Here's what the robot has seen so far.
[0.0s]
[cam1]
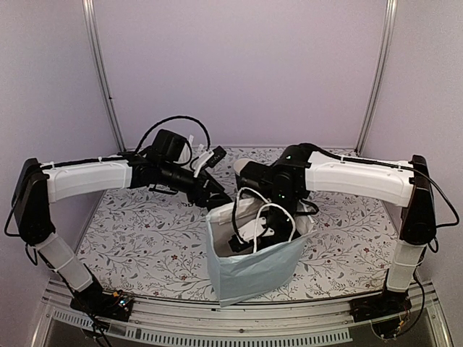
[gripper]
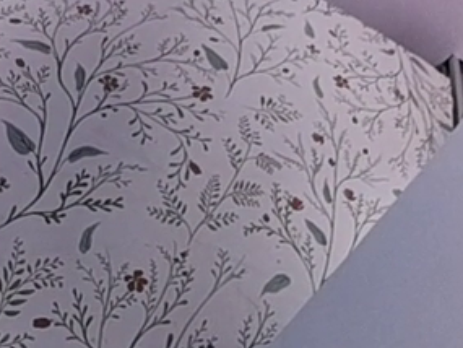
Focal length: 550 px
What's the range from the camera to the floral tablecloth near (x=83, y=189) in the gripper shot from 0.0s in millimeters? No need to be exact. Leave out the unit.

340

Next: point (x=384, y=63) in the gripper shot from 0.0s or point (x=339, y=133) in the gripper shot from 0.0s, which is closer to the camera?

point (x=339, y=133) in the gripper shot from 0.0s

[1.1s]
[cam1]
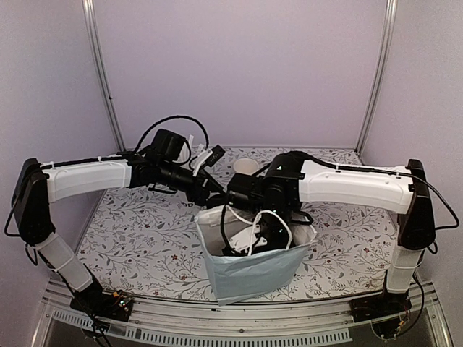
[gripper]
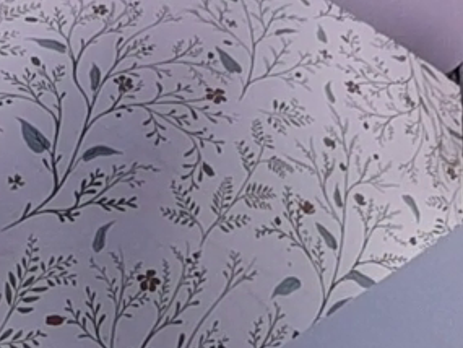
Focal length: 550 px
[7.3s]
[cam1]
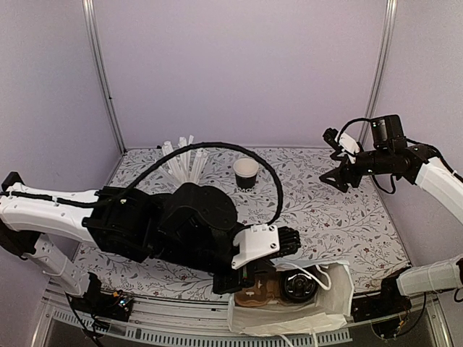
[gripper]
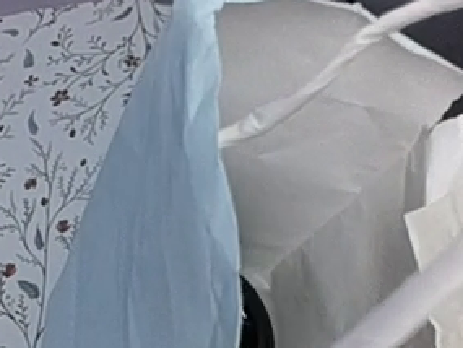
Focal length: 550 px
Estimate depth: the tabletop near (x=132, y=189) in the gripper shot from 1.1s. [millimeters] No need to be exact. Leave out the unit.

354

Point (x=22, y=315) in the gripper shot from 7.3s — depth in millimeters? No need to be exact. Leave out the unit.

386

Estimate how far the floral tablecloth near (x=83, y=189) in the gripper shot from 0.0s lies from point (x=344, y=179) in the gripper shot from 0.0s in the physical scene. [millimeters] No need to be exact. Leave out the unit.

214

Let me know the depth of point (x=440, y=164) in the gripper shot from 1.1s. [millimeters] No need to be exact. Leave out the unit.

524

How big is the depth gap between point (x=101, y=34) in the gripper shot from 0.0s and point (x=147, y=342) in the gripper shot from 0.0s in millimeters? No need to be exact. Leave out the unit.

141

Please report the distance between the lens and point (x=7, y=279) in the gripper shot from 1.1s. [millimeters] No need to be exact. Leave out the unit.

283

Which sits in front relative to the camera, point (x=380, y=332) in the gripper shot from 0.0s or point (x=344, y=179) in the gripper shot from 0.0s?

point (x=380, y=332) in the gripper shot from 0.0s

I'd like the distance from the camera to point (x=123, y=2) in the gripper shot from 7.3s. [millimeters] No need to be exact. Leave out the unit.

579

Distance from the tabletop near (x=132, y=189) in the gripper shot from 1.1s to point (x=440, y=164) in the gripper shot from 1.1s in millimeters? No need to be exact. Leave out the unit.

321

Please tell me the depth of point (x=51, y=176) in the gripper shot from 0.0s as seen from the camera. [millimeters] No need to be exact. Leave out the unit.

336

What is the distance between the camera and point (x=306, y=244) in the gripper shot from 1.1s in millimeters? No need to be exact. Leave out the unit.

387

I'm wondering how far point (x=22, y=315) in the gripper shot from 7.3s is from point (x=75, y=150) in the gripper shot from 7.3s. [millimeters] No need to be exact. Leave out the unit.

153

